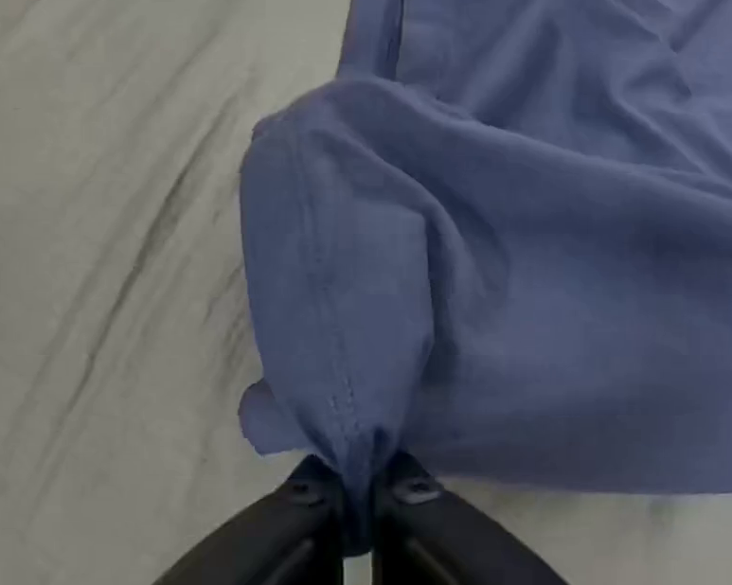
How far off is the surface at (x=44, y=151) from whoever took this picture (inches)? 7.1 inches.
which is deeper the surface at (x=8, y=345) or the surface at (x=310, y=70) The surface at (x=310, y=70).
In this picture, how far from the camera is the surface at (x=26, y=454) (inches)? 5.6 inches.
